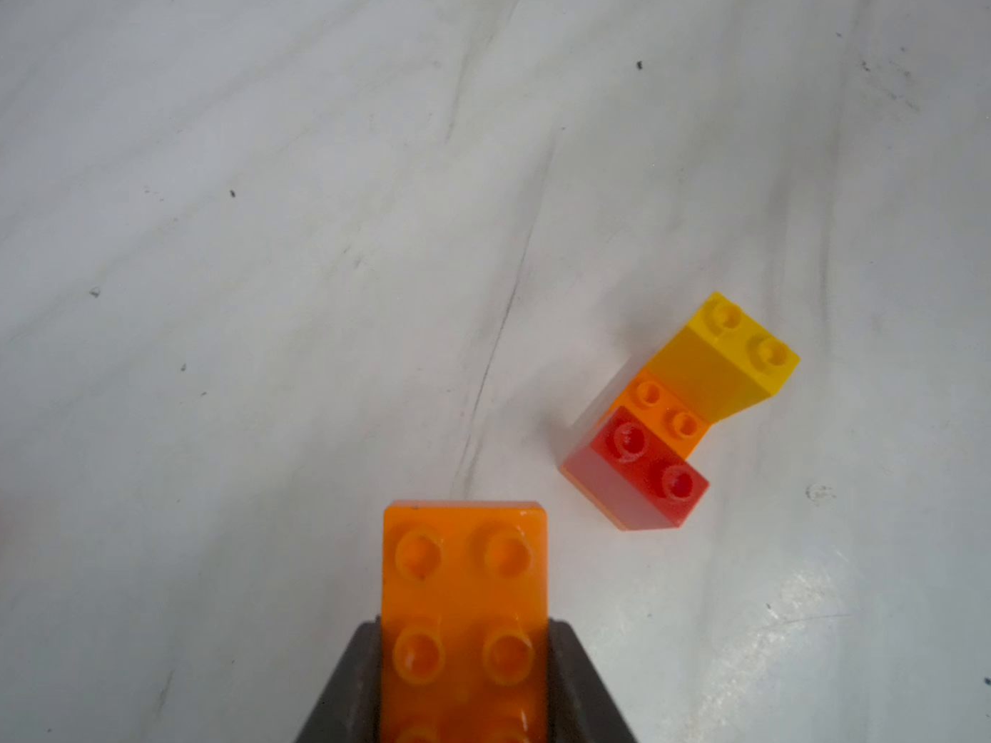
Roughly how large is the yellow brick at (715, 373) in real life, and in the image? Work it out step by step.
True size ≈ 3.2 cm
Opposite edges: (687, 405), (760, 325)
Apparent size = sqrt((760 - 687)^2 + (405 - 325)^2) = 108 px
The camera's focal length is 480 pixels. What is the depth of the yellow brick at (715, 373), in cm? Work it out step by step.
Distance = focal length * true size / apparent size = 480 * 3.2 / 108 = 14.2 cm
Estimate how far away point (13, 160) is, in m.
0.219
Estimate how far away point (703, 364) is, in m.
0.149
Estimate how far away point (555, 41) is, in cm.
24.2
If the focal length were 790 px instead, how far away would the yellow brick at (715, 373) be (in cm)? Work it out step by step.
Distance = focal length * true size / apparent size = 790 * 3.2 / 108 = 23.4 cm
